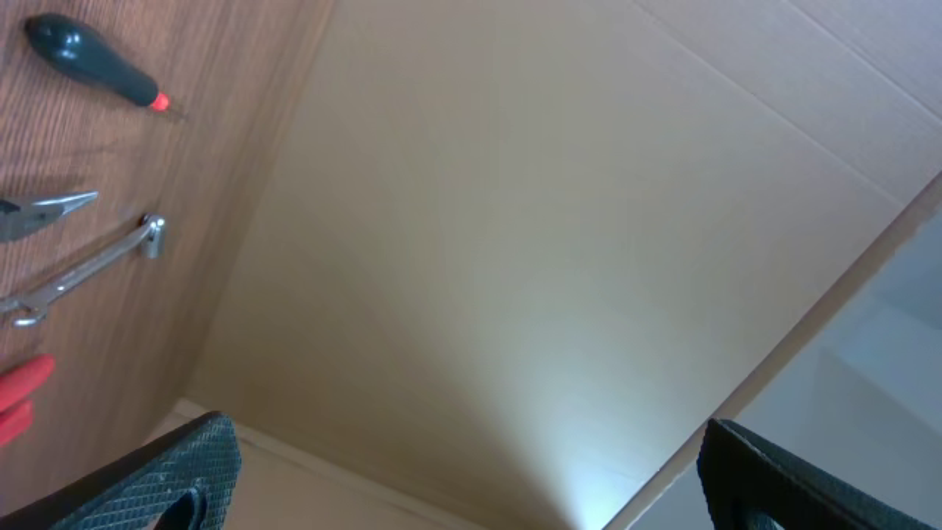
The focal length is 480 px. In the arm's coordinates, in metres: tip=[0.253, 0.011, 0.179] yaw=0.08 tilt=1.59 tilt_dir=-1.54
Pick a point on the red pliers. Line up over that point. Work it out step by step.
Red pliers: pixel (24, 377)
Going straight down, the gripper lands: left of the picture
Error right in the picture: about -0.220 m, after correcting for the viewing angle (in raw pixels, the point is right of the landing spot)
Error up in the picture: about -0.142 m
Picture right, in the arm's axes = (cos(yaw), sin(yaw)) = (cos(0.08), sin(0.08)) = (0.997, 0.080)
Picture up, in the arm's axes = (-sin(yaw), cos(yaw)) = (-0.080, 0.997)
Move = error right * picture right + error up * picture up = -0.220 * (0.997, 0.080) + (-0.142) * (-0.080, 0.997) = (-0.208, -0.159) m
Goal = tip + move = (0.253, 0.011) + (-0.208, -0.159) = (0.045, -0.148) m
Length of the move = sqrt((-0.208)^2 + (-0.159)^2) = 0.262 m
Lined up before the move (within 0.02 m)? 0.262 >= 0.02, so no
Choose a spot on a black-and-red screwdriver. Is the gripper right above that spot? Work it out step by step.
Black-and-red screwdriver: pixel (66, 43)
Going straight down, the gripper lands: left of the picture
Error right in the picture: about -0.020 m, after correcting for the viewing angle (in raw pixels, the point is right of the landing spot)
Error up in the picture: about -0.137 m
Picture right, in the arm's axes = (cos(yaw), sin(yaw)) = (cos(0.08), sin(0.08)) = (0.997, 0.080)
Picture up, in the arm's axes = (-sin(yaw), cos(yaw)) = (-0.080, 0.997)
Move = error right * picture right + error up * picture up = -0.020 * (0.997, 0.080) + (-0.137) * (-0.080, 0.997) = (-0.009, -0.138) m
Goal = tip + move = (0.253, 0.011) + (-0.009, -0.138) = (0.244, -0.127) m
Length of the move = sqrt((-0.009)^2 + (-0.138)^2) = 0.138 m
Lined up (within 0.02 m)? 0.138 >= 0.02, so no
